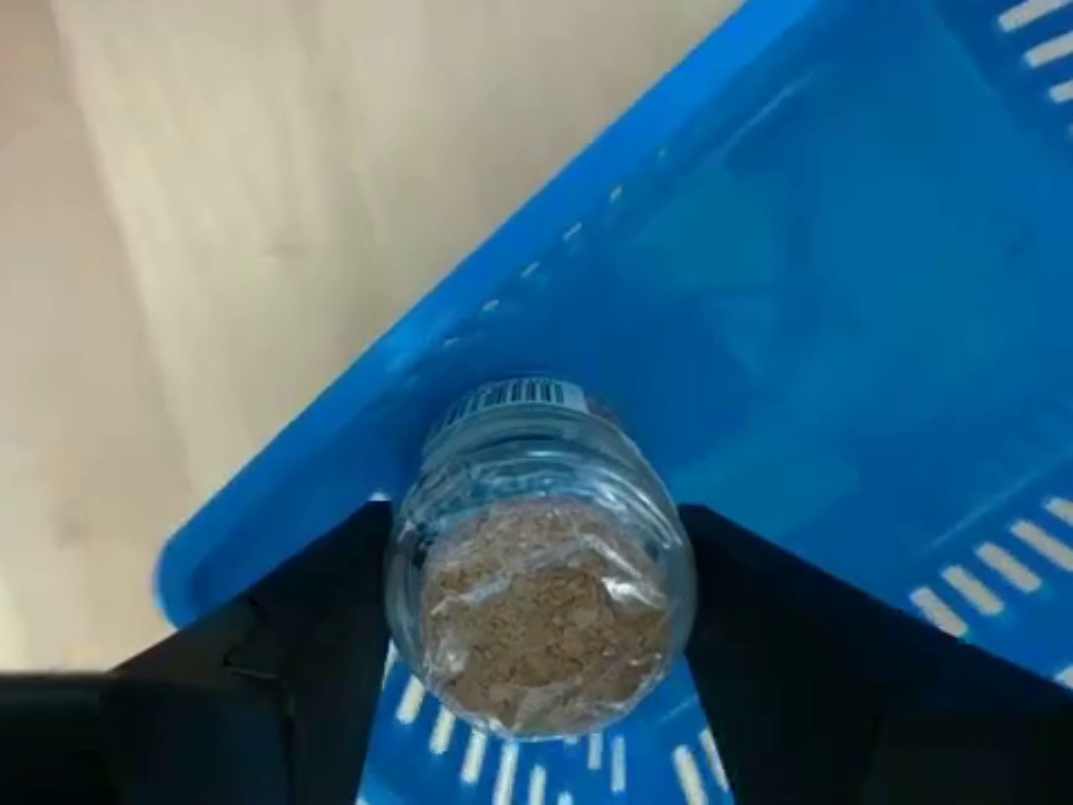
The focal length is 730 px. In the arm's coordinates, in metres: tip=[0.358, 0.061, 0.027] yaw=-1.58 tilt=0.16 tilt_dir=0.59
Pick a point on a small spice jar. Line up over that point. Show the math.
Small spice jar: pixel (537, 562)
Spot straight below the gripper: (529, 536)
Offset right in the picture ≈ 0.001 m
Offset up in the picture ≈ 0.008 m (measured parallel to the ground, though from here the point appears below the landing spot)
Picture right, in the arm's axes = (cos(yaw), sin(yaw)) = (cos(-1.58), sin(-1.58)) = (-0.009, -1.000)
Picture up, in the arm's axes = (-sin(yaw), cos(yaw)) = (1.000, -0.009)
Move = offset right × picture right + offset up × picture up = 0.001 × (-0.009, -1.000) + 0.008 × (1.000, -0.009) = (0.008, -0.001) m
New position = tip + move = (0.358, 0.061) + (0.008, -0.001) = (0.366, 0.060) m
Distance to move = √(0.008² + (-0.001)²) = 0.008 m
Lined up before the move (within 0.02 m)? 0.008 < 0.02, so yes
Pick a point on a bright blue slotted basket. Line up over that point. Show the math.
Bright blue slotted basket: pixel (837, 267)
Spot straight below the gripper: (529, 536)
Offset right in the picture ≈ 0.054 m
Offset up in the picture ≈ 0.039 m
Picture right, in the arm's axes = (cos(yaw), sin(yaw)) = (cos(-1.58), sin(-1.58)) = (-0.009, -1.000)
Picture up, in the arm's axes = (-sin(yaw), cos(yaw)) = (1.000, -0.009)
Move = offset right × picture right + offset up × picture up = 0.054 × (-0.009, -1.000) + 0.039 × (1.000, -0.009) = (0.039, -0.054) m
New position = tip + move = (0.358, 0.061) + (0.039, -0.054) = (0.397, 0.007) m
Distance to move = √(0.039² + (-0.054)²) = 0.067 m
Lined up before the move (within 0.02 m)? 0.067 ≥ 0.02, so no
